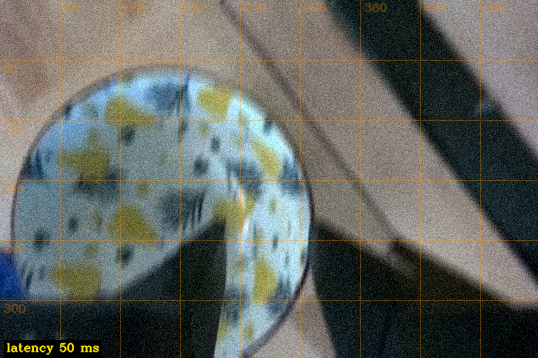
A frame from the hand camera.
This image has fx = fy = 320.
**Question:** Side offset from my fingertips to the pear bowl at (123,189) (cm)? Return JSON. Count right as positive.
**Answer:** {"right_cm": -7}

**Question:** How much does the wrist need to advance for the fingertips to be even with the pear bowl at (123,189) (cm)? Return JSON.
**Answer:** {"value_cm": 5}

